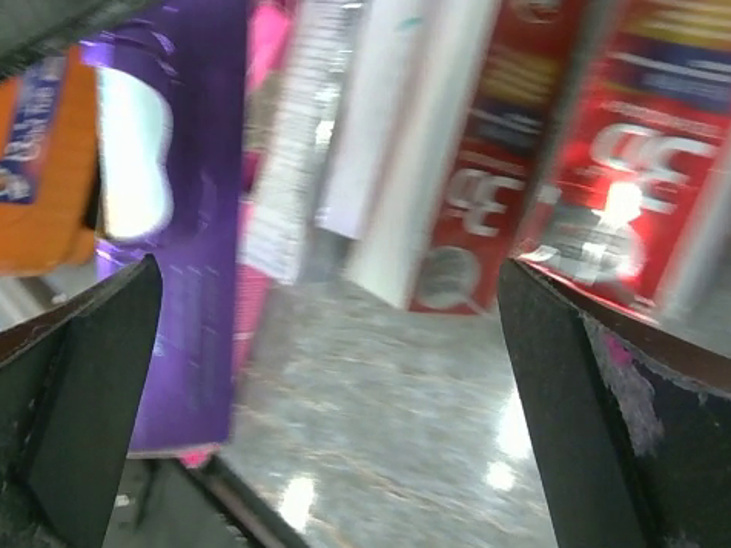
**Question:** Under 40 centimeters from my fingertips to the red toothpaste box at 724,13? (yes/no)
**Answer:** yes

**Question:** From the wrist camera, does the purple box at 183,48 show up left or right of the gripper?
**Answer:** left

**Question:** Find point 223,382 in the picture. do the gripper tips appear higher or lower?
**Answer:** higher

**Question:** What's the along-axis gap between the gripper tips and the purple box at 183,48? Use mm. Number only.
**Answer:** 43

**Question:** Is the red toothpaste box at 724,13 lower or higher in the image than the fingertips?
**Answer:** higher

